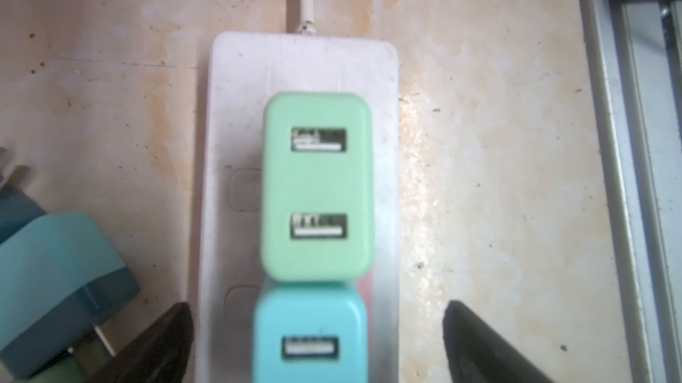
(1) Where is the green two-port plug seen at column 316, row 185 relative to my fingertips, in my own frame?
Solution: 0.0 cm to the right, then 5.6 cm up, then 0.9 cm back
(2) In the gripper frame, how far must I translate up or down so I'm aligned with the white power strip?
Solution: 6.3 cm up
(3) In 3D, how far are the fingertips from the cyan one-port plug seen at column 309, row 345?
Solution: 3.8 cm
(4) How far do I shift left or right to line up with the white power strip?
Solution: 3.0 cm to the left
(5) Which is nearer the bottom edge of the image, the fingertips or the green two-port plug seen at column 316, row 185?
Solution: the fingertips
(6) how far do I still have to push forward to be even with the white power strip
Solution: 4.8 cm
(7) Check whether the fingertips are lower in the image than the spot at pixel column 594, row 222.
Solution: yes
